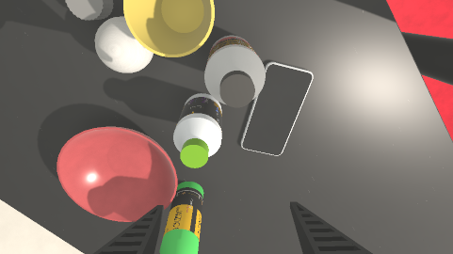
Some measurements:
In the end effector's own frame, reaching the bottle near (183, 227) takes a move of 5.8 centimeters to the left, 16.2 centimeters down and 12.9 centimeters forward.
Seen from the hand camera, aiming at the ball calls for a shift up.
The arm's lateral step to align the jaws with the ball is 11.4 centimeters to the left.
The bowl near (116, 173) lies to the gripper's left.
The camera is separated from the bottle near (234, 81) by 19.4 centimeters.
